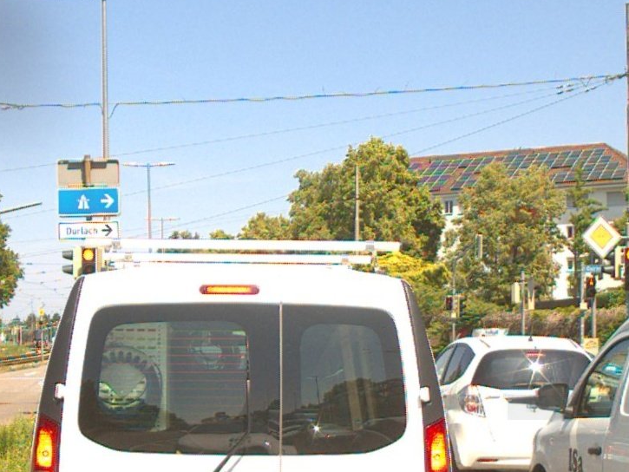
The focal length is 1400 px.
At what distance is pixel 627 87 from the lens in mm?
42427

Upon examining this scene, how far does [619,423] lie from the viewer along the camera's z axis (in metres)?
8.28

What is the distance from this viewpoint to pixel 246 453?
17.0ft

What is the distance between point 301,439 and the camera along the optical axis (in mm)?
5239

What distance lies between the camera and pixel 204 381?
22.9 feet

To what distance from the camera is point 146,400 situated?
18.3 feet

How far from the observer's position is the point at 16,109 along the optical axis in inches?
1181

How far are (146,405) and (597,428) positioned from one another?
3973 mm

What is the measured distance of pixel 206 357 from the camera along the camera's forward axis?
7.02m

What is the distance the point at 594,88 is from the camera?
4382 cm

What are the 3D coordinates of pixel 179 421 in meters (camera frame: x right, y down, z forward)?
(-0.64, 0.84, 6.58)

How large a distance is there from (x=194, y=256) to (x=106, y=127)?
23.4 metres

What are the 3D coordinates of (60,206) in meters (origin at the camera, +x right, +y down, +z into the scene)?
(-4.91, -0.54, 26.94)

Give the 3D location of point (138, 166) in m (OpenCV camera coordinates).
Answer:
(-7.68, -2.92, 61.16)
